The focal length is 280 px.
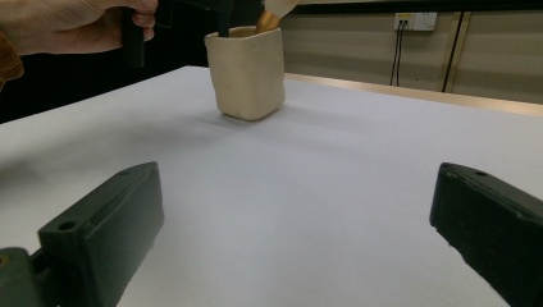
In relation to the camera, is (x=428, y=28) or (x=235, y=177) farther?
(x=428, y=28)

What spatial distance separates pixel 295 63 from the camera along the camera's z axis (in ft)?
5.667

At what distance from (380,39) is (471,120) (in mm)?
1211

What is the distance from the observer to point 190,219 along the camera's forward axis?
0.229 metres

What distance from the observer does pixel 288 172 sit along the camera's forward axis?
0.273 metres

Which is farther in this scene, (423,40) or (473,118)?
(423,40)

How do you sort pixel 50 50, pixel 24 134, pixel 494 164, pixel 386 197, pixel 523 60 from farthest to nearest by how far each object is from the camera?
pixel 523 60, pixel 24 134, pixel 50 50, pixel 494 164, pixel 386 197

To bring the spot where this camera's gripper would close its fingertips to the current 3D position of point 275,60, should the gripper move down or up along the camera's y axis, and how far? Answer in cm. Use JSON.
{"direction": "up", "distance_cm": 12.6}

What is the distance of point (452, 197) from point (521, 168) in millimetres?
239

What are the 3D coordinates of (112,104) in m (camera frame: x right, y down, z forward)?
(-0.286, -0.088, 0.497)

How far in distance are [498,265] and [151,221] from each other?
0.092 meters

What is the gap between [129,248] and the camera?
71 millimetres

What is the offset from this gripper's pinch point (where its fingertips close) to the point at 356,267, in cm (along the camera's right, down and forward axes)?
(4.6, 6.7, 6.5)

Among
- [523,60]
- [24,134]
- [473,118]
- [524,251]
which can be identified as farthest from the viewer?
[523,60]

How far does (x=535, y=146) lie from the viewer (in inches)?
10.72

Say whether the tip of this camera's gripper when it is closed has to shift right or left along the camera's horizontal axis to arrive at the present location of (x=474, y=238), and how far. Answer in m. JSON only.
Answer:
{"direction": "right", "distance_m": 0.045}

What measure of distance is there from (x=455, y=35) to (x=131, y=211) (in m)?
1.511

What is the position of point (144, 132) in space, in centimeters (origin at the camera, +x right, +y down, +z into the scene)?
(-17.5, -2.8, 38.2)

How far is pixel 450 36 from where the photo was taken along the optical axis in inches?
47.99

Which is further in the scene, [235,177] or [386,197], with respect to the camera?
[235,177]

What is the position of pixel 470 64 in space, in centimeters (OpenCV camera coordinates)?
(88.9, -39.5, 123.1)

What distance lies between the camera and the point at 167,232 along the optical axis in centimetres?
21.9

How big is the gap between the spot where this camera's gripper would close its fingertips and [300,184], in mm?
146

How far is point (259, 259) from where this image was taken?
190 millimetres

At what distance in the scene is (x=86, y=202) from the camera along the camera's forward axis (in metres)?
0.065

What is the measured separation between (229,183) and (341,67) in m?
1.458

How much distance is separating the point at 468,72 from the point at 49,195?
5.034 feet
